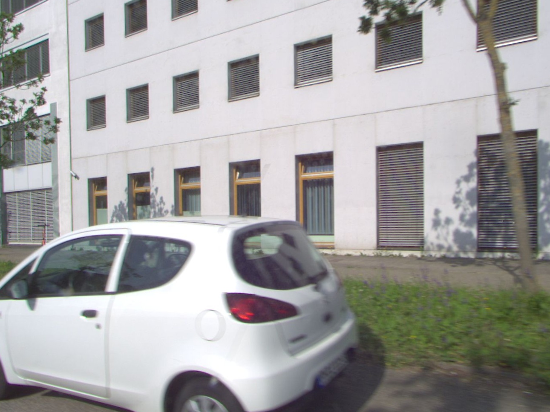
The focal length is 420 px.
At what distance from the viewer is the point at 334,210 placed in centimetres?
1291

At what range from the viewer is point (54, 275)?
12.4 ft

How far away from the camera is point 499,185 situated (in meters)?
10.9

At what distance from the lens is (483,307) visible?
4.84m

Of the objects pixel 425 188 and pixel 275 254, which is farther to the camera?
pixel 425 188

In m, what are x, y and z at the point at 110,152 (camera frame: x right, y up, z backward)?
(-7.22, 2.23, -18.57)

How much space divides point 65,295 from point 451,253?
10295mm

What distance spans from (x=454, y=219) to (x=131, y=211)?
12907 millimetres

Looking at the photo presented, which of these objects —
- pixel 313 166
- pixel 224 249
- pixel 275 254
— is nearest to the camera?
pixel 224 249

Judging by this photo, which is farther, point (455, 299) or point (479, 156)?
point (479, 156)

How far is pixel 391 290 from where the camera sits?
5896mm

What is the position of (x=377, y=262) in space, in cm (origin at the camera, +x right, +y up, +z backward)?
(269, -144, -1094)

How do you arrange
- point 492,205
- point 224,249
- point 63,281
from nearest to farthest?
point 224,249 < point 63,281 < point 492,205

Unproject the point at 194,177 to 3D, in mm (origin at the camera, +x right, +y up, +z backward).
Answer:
(-3234, 1083, -16954)

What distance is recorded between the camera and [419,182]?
40.4ft

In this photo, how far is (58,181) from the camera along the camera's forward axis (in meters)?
20.5

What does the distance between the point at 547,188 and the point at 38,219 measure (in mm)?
22245

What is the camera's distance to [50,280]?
135 inches

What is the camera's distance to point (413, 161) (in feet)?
40.5

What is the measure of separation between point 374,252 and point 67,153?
15.5 meters

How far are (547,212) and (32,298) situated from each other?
11.0m

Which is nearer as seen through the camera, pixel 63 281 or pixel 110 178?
pixel 63 281

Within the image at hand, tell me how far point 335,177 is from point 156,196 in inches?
306
